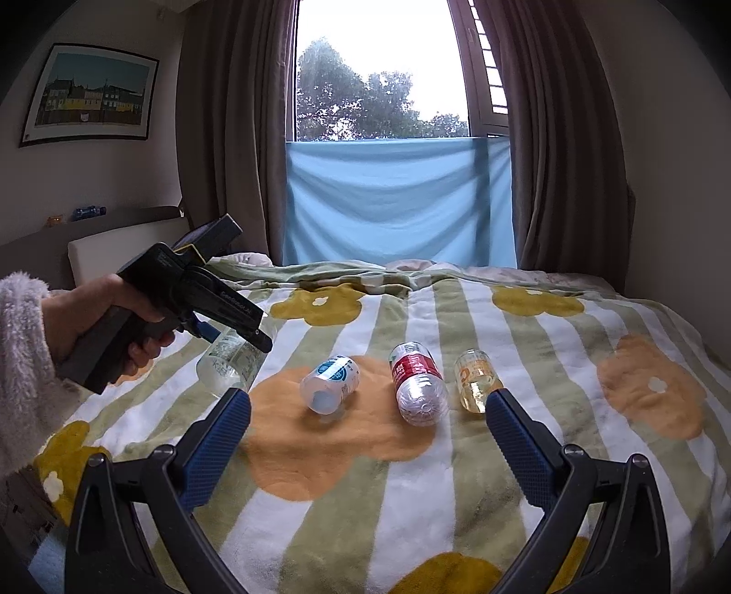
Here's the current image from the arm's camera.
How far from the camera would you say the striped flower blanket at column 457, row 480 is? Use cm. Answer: Close to 23.6 centimetres.
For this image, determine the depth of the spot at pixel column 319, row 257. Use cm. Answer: I'd say 131.0 centimetres.
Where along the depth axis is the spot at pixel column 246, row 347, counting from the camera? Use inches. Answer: Roughly 10.3 inches from the viewpoint.
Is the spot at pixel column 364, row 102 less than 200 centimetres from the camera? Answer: Yes
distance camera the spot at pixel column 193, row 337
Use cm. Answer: Roughly 57.1 centimetres from the viewpoint.
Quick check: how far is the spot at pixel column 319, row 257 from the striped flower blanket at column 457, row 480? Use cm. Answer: Around 119.7 centimetres, point to point.
